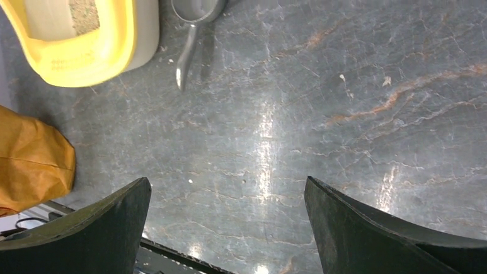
- Compared with the jaws, is the litter box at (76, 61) on the left or the right? Tell me briefly.
- Left for the litter box.
- Would the hand remain short of the litter box following a 700 mm forward move along its axis?
- No
